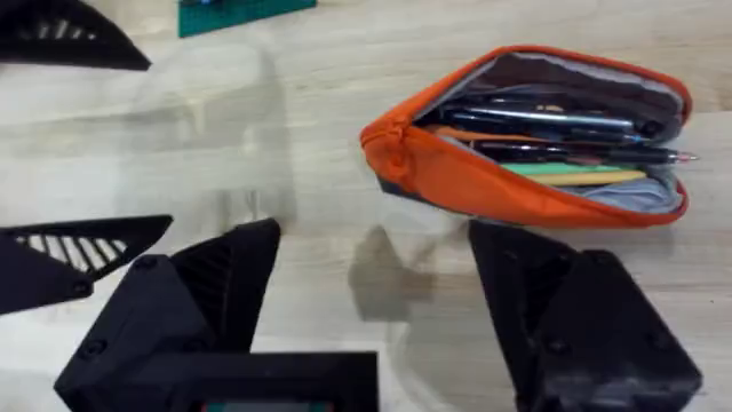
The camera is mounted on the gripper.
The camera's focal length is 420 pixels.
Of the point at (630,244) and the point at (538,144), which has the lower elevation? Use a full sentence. Of the point at (630,244) and the point at (538,144), the point at (630,244) is lower.
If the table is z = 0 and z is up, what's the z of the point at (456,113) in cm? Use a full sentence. The point at (456,113) is 4.6 cm above the table.
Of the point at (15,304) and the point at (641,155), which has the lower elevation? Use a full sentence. Of the point at (15,304) and the point at (641,155), the point at (641,155) is lower.
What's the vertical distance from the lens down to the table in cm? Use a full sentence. The lens's height over the table is 36.3 cm.
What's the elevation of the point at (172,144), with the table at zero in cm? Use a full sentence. Relative to the table, the height of the point at (172,144) is 0.0 cm.
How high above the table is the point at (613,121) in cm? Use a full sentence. Measured up from the table, the point at (613,121) is at 4.2 cm.
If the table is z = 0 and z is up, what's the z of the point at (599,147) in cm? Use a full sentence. Measured up from the table, the point at (599,147) is at 4.1 cm.
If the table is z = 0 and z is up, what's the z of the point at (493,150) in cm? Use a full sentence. The point at (493,150) is 4.1 cm above the table.
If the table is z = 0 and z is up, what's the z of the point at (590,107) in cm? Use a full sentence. The point at (590,107) is 3.1 cm above the table.
